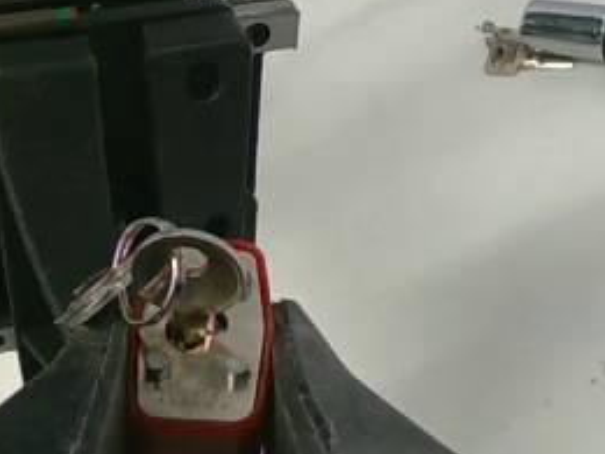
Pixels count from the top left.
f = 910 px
### Which one is deeper in the image, the surface at (354,341) or the key at (196,278)?
the surface at (354,341)

### The surface at (366,140) — depth?
roughly 45 cm

### The surface at (66,122) to the key at (196,278), how far?
roughly 6 cm

### Give me the depth of the surface at (89,362).
roughly 11 cm

